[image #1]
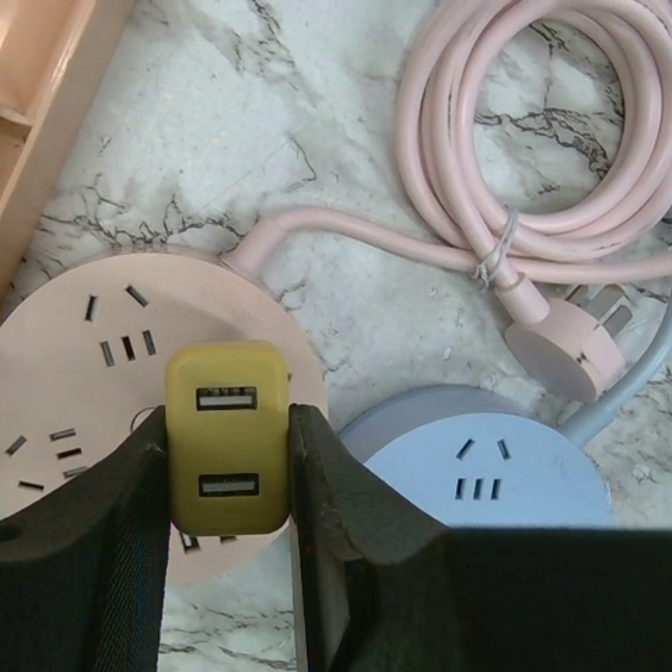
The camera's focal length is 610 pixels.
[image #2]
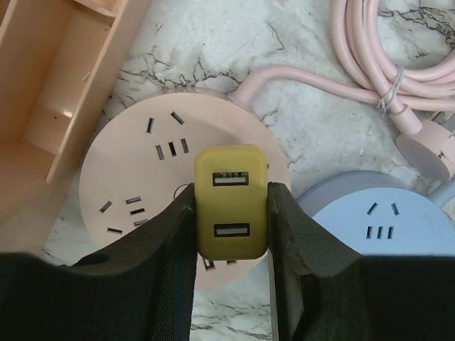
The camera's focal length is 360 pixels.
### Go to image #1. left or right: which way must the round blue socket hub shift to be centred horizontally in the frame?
left

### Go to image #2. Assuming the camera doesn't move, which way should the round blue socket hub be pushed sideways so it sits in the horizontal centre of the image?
left

